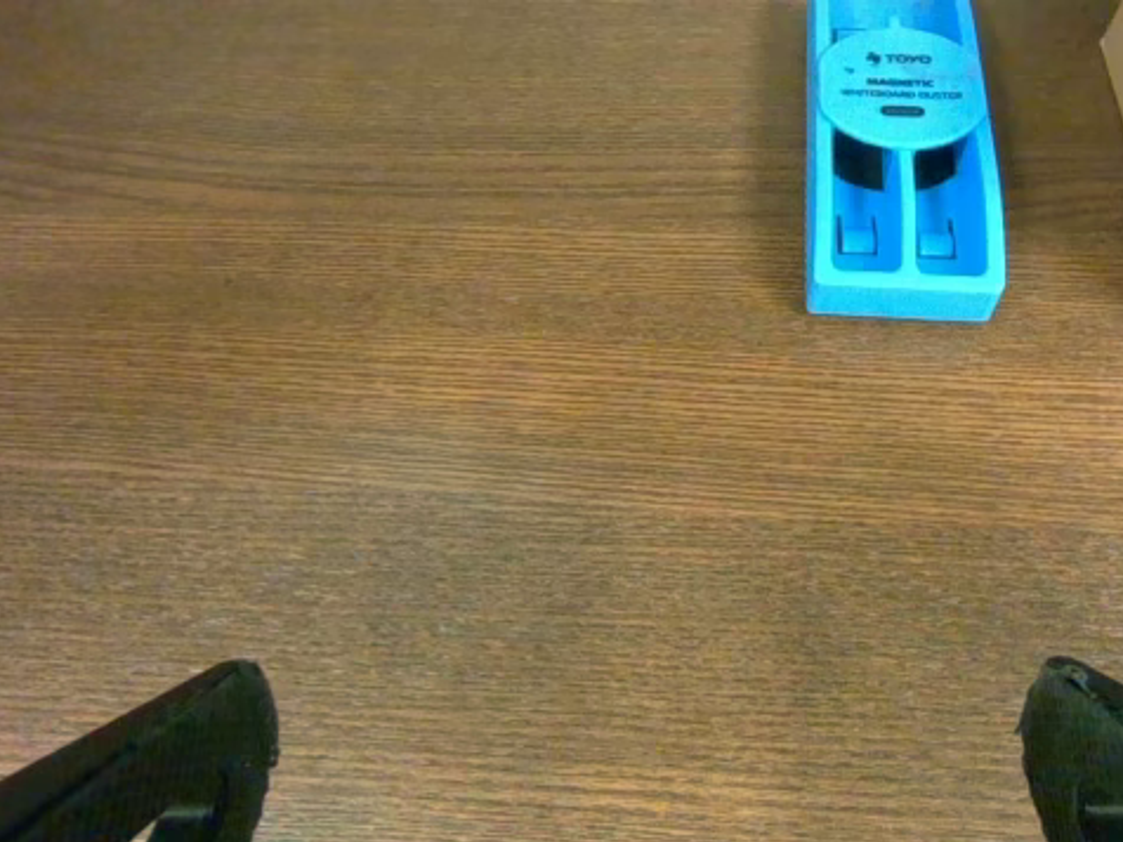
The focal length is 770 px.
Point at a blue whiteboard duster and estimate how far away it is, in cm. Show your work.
Position in the image: (904, 185)
Endpoints: (808, 160), (994, 160)
Size in the image = 994 - 808 = 186 px
Real size ≈ 5.5 cm
Depth = focal length × real size / size in the image = 770 × 5.5 / 186 = 22.8 cm
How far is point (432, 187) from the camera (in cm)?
26.3
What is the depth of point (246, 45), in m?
0.306
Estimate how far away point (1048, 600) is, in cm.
18.6
